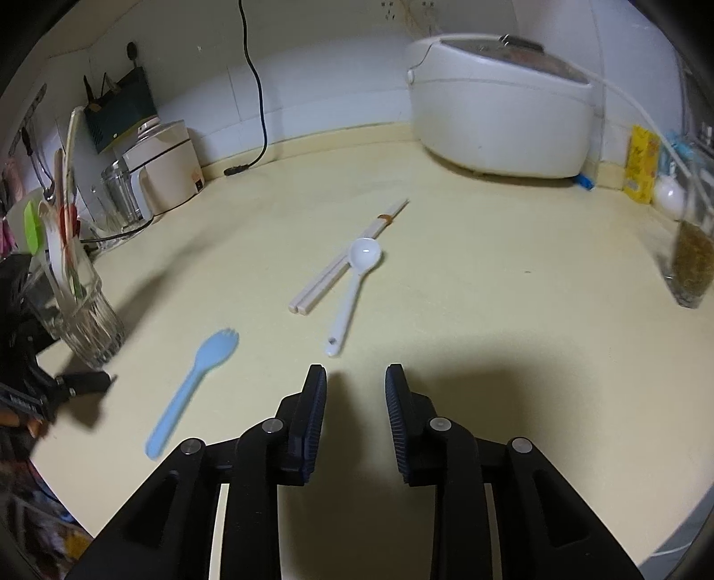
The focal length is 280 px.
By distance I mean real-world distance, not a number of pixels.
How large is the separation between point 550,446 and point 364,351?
0.110 meters

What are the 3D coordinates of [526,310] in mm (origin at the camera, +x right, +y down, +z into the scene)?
(109, 3, 149)

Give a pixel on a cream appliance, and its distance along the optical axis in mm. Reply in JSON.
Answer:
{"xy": [167, 167], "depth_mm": 427}

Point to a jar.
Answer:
[120,196]

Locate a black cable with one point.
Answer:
(260,98)

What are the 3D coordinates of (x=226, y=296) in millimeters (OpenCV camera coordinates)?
(-106, -8, 213)

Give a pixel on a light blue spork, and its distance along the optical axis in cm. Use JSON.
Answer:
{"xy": [193, 381], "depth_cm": 15.2}

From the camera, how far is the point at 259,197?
38.1 centimetres

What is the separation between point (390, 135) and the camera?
1.692ft

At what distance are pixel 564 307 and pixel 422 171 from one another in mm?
284

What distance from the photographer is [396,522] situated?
8.4cm

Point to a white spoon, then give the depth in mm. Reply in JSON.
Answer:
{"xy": [352, 290], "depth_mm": 189}

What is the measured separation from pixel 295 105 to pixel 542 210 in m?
0.531

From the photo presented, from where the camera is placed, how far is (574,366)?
4.44 inches

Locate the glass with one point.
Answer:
(87,319)

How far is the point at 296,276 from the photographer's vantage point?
213 millimetres

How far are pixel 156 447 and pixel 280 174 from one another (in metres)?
0.470

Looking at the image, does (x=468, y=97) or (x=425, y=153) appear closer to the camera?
(x=468, y=97)

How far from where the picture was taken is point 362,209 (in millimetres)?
283

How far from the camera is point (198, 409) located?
0.136m

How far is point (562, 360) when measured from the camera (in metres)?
0.118

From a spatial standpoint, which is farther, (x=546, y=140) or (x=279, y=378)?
(x=546, y=140)

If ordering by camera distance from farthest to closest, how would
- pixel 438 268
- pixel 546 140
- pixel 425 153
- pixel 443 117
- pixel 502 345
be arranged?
pixel 425 153 > pixel 443 117 > pixel 546 140 > pixel 438 268 > pixel 502 345
